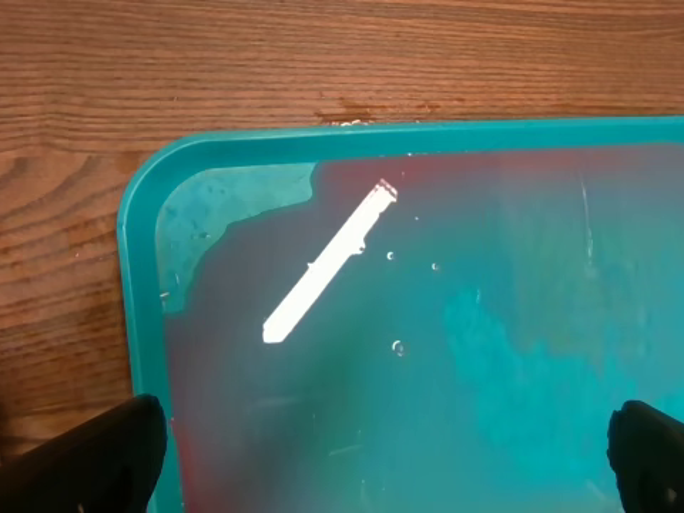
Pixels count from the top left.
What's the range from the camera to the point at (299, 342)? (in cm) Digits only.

24.9

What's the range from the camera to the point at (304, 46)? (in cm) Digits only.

26.6

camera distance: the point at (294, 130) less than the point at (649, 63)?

Yes

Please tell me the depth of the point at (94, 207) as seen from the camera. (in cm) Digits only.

23.8

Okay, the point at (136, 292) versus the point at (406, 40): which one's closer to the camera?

point at (136, 292)

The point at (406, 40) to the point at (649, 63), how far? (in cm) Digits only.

19.0

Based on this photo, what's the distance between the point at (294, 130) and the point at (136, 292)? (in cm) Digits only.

11.1

